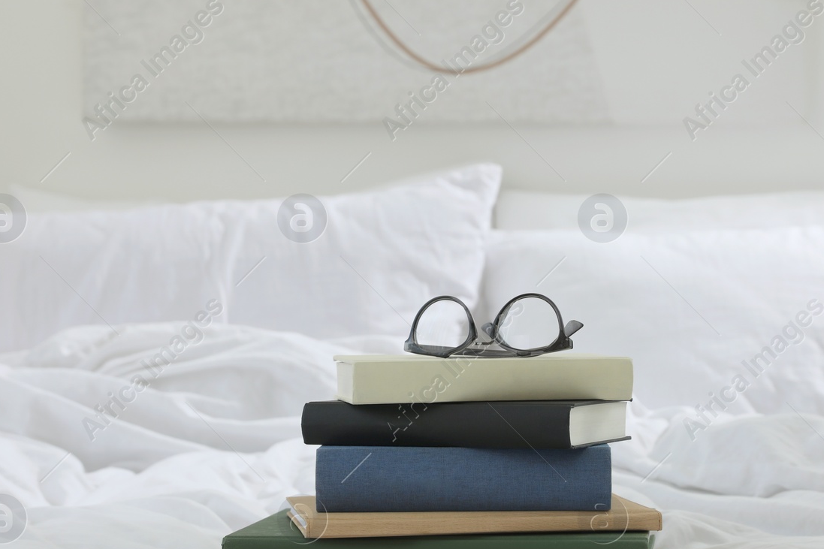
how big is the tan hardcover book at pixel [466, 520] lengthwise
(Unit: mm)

229 mm end to end.

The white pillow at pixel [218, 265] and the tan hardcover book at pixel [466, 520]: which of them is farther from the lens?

The white pillow, it's more distant.

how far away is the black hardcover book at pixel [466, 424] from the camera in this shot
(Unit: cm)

Close to 80.0 cm.

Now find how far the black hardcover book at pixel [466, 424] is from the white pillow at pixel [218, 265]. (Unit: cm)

Best guess: 99.8 cm.

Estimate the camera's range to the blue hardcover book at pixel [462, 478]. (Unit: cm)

Around 80.2 cm.

